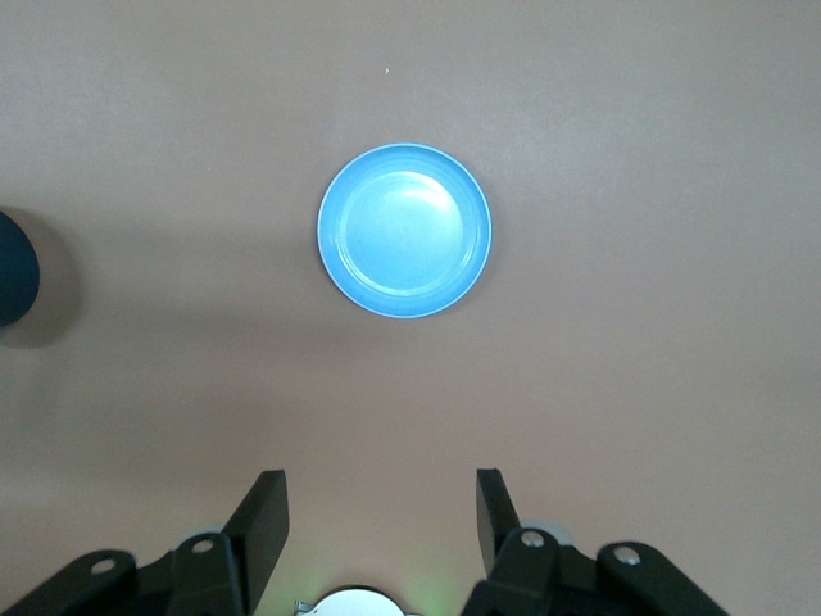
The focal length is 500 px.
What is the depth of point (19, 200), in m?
0.579
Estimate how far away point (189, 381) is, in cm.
63.1
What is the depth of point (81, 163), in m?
0.570
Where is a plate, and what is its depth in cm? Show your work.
Pixel: (404, 231)
Edge pixels: (342, 169), (466, 292)
Span in the image = √((466 - 342)² + (292 - 169)²) = 175 px
Real span ≈ 19.8 cm
Distance = focal length · real span / span in the image = 500 · 19.8 / 175 = 56.6 cm
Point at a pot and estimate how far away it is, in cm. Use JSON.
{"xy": [17, 267], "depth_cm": 56.1}
